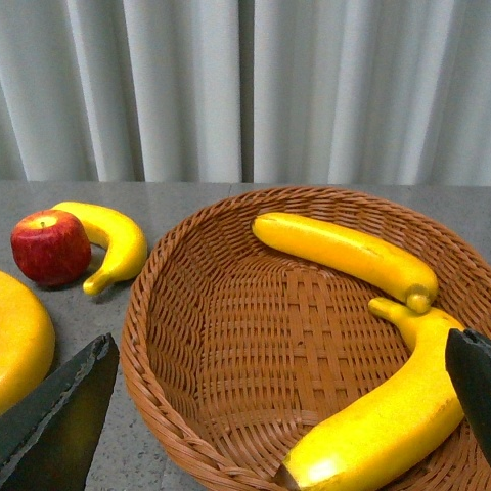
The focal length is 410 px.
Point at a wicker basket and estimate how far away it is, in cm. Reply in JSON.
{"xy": [251, 342], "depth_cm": 30.9}
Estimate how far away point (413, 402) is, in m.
0.212
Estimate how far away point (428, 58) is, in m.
0.543
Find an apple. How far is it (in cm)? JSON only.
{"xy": [50, 246], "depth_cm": 36.2}
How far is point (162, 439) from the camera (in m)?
0.181
